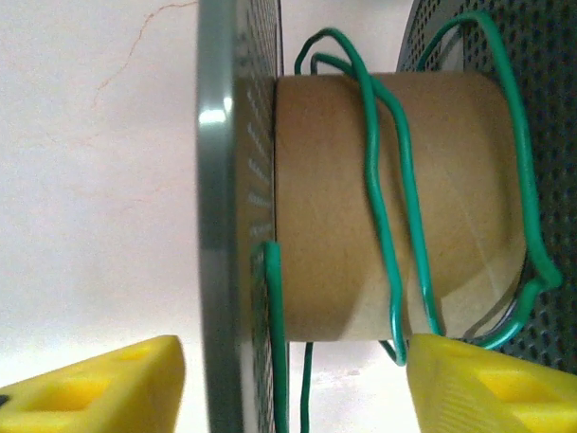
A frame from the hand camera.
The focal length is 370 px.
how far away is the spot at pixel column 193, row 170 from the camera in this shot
0.230m
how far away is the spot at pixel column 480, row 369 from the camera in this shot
0.071m
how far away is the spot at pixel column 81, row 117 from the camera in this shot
0.229m
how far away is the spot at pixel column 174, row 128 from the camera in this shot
0.228m
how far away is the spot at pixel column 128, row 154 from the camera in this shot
0.230m
